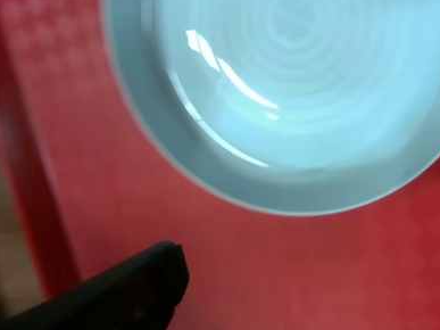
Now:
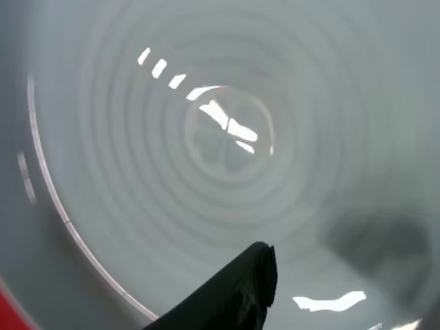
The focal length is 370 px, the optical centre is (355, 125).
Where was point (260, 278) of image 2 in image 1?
on the gripper
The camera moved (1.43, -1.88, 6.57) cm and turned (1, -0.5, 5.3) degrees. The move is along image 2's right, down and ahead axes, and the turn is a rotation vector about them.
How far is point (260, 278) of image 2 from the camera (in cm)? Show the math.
Match in image 1: it moves with the camera, so can't triangulate
Estimated depth ≈ 8.4 cm
